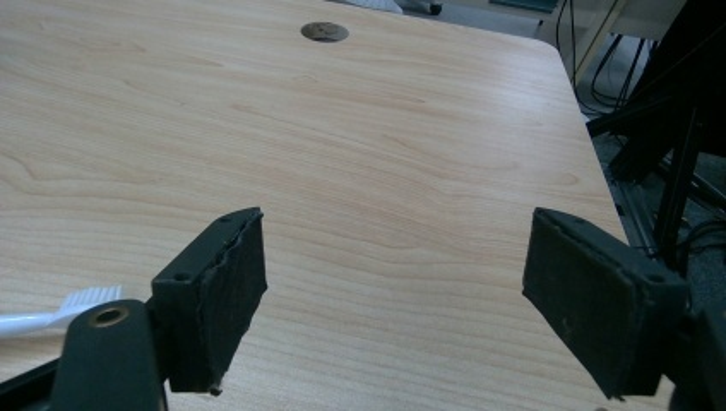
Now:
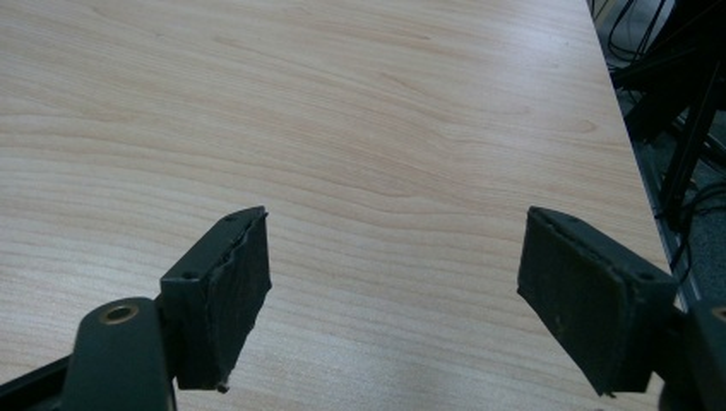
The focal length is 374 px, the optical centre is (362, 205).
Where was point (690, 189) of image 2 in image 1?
[683, 227]
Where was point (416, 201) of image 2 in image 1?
[419, 252]
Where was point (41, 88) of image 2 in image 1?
[80, 154]
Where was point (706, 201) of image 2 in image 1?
[700, 239]
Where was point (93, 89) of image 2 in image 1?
[125, 155]
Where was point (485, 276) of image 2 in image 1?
[484, 321]
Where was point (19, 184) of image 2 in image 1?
[62, 243]
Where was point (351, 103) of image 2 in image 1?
[357, 163]
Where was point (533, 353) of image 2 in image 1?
[531, 393]
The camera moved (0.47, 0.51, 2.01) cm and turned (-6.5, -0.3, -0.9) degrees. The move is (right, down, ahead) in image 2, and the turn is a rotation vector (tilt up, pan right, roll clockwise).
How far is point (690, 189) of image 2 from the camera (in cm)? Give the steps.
In image 1: (683, 227)
Lens distortion: small
Corrected for the turn = (683, 227) rotated by (6.5, 0.3, 0.9) degrees = (686, 190)
Disparity in x = 686 - 690 = -4 px, too small to triangulate
Estimated depth ≈ 113.5 cm
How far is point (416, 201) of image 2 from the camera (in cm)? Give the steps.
In image 1: (419, 252)
Lens distortion: small
Corrected for the turn = (419, 252) rotated by (6.5, 0.3, 0.9) degrees = (420, 210)
Disparity in y = 210 - 201 = 9 px, too small to triangulate
Estimated depth ≈ 18.4 cm
